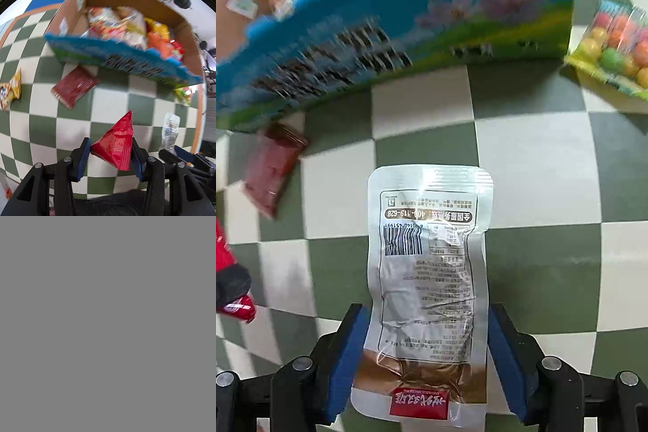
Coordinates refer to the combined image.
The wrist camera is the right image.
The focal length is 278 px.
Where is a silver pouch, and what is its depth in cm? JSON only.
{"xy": [427, 274], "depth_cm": 11.9}
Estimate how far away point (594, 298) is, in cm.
14.9
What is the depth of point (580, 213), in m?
0.15
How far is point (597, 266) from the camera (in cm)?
14.7
